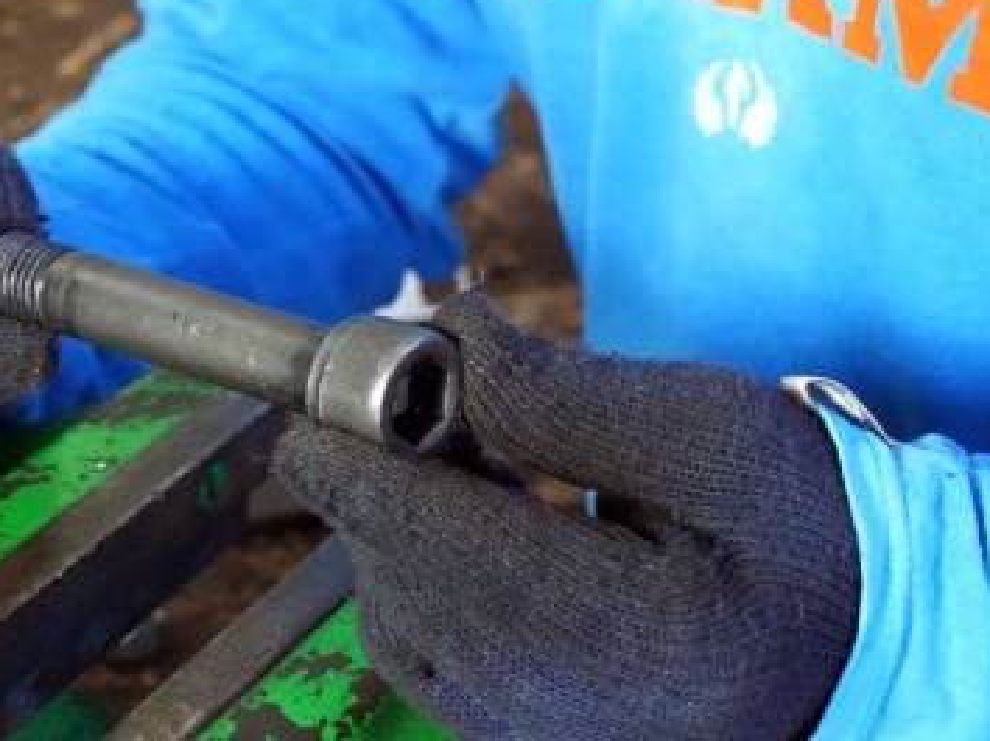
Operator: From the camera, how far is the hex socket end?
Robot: About 0.763 metres.
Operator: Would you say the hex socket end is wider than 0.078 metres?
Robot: No.
